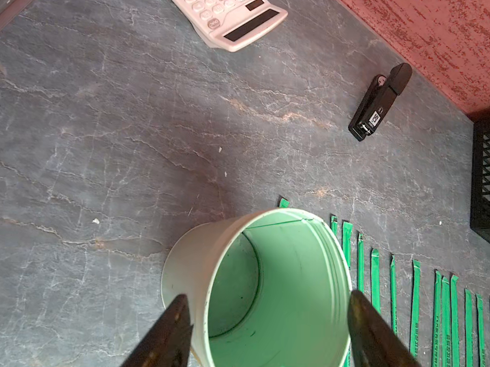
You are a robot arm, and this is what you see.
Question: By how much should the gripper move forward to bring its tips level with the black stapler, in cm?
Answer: Around 38.1 cm to go.

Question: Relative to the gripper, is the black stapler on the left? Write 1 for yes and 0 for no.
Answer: 0

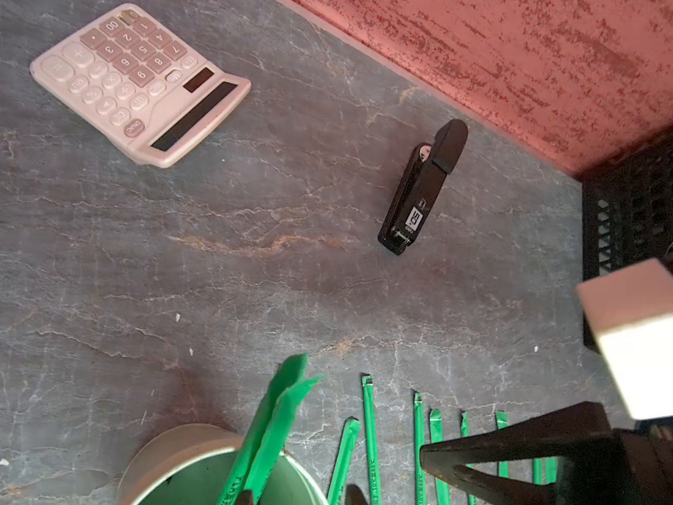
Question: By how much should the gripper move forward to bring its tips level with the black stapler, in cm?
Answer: Around 34.2 cm to go.

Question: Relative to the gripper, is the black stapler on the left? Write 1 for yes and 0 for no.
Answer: 0

